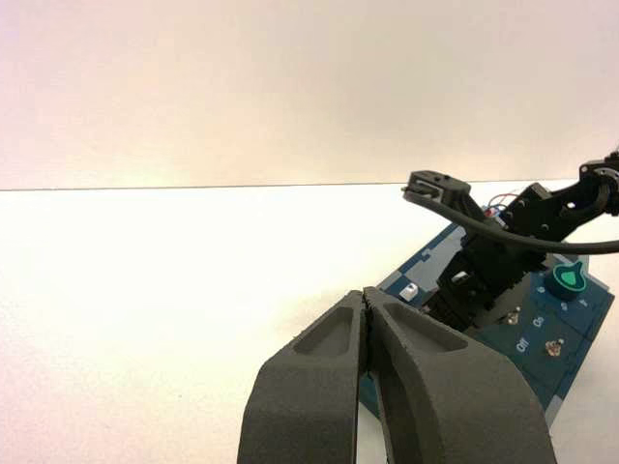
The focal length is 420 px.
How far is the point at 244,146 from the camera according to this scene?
0.628 meters

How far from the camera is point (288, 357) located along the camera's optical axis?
8.7cm

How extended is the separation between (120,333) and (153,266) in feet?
0.329

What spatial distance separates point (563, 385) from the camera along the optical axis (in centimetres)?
41.3

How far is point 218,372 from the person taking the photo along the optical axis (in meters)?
0.466

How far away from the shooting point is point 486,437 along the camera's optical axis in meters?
0.067

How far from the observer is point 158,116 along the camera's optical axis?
0.571 metres

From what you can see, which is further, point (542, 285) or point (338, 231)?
point (338, 231)

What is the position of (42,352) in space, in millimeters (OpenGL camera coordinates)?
(-282, -128, -458)

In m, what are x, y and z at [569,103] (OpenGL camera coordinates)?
(0.445, 0.220, -0.687)

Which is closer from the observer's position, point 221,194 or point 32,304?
point 32,304

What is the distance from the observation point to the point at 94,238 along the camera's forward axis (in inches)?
22.49

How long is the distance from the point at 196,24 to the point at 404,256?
413mm

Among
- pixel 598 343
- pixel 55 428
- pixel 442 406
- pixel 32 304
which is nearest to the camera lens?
pixel 442 406

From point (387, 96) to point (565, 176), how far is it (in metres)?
0.463

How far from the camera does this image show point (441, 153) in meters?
0.712

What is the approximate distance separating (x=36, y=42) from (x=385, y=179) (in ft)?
1.698

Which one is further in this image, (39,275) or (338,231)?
(338,231)

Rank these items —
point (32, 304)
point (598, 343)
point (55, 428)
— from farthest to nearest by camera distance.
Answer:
point (598, 343) > point (32, 304) > point (55, 428)

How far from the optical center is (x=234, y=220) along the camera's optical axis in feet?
2.056

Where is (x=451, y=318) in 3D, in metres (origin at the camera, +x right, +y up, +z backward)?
(0.110, -0.067, -0.318)

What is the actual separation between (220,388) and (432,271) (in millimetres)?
277

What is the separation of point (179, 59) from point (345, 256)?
1.107ft
